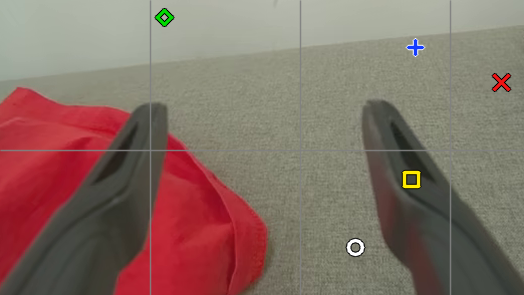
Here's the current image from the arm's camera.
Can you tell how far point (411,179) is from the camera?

89 mm

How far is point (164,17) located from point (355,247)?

454 mm

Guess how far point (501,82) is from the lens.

314 mm

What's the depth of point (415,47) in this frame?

387 mm

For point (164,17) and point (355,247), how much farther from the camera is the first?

368 mm

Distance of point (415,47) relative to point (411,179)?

326 mm

